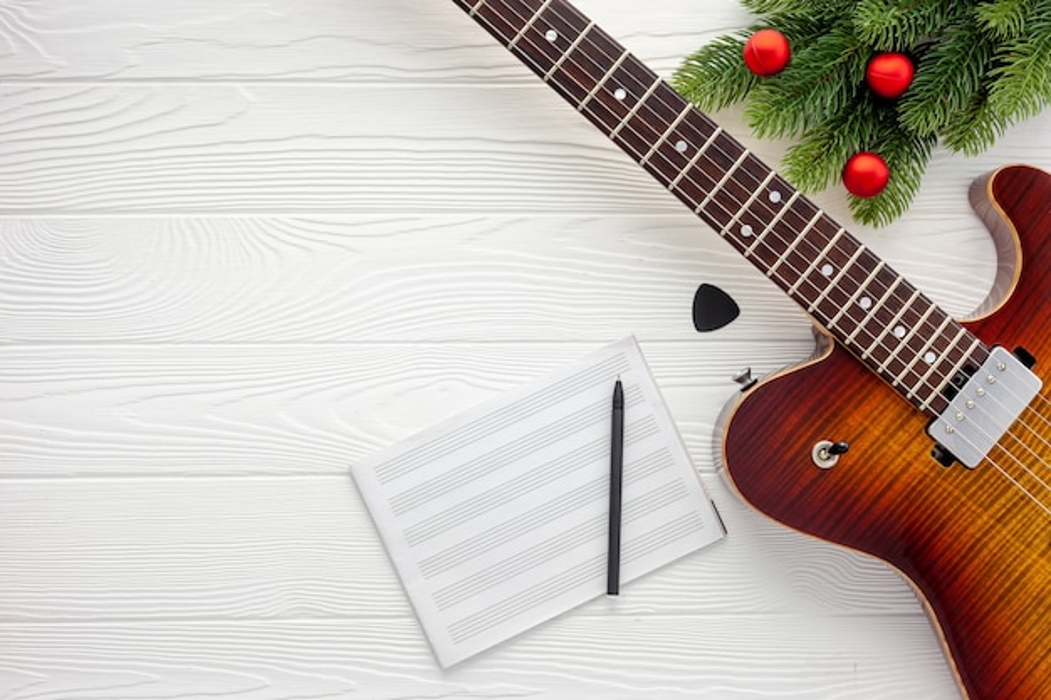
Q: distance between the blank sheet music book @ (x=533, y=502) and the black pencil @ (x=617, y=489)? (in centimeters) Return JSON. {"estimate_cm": 5.7}
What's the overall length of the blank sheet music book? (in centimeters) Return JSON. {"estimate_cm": 21.0}
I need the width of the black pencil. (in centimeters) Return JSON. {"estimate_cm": 0.7}
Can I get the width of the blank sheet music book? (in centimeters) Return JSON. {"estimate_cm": 14.9}
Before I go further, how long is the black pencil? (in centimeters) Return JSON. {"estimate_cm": 14.5}
